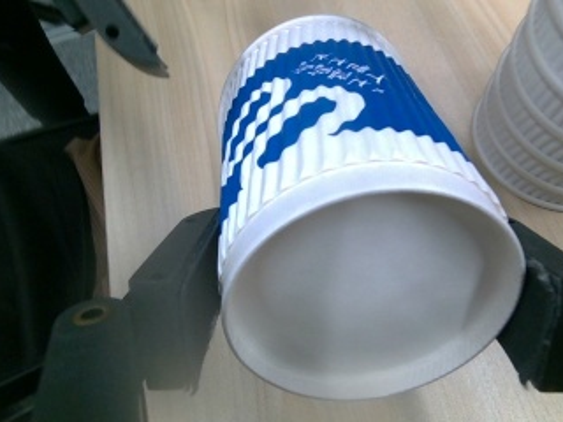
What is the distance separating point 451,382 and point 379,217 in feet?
0.383

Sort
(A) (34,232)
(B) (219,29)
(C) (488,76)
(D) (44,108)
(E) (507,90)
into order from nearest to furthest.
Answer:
(E) (507,90) < (C) (488,76) < (B) (219,29) < (A) (34,232) < (D) (44,108)

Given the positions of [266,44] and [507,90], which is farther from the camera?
[507,90]

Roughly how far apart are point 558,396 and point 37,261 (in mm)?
278

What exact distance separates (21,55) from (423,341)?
1.316 ft

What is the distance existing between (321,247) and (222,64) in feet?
0.596

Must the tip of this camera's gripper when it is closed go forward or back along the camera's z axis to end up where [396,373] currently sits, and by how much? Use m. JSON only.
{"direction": "back", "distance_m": 0.029}

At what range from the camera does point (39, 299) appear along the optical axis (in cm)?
23.5

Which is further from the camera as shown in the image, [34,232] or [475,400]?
[34,232]

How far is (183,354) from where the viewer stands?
65 millimetres

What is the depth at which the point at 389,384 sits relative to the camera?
0.270ft

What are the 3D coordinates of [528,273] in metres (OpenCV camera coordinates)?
(0.047, 0.012, 0.069)

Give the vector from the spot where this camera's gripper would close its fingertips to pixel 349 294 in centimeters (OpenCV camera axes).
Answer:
(-0.5, 0.7, -3.9)

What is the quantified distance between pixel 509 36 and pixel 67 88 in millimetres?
398

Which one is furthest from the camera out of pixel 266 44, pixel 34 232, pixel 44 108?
pixel 44 108

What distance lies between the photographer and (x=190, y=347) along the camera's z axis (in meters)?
0.067

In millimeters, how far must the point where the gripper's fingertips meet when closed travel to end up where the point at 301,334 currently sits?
41

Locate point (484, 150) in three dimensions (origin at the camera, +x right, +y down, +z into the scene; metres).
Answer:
(0.092, -0.028, 0.166)

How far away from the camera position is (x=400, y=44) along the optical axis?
0.667ft

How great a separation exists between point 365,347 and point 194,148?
149 millimetres

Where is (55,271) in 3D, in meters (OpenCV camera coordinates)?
(-0.140, 0.038, 0.247)

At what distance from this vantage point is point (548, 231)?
15.6 centimetres

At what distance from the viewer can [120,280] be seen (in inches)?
7.07

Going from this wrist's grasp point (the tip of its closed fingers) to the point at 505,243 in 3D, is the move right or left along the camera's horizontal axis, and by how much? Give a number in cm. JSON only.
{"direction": "right", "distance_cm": 2.1}

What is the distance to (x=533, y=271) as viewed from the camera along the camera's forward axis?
0.068 m

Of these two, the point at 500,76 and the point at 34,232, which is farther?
the point at 34,232

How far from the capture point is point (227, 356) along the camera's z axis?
0.530ft
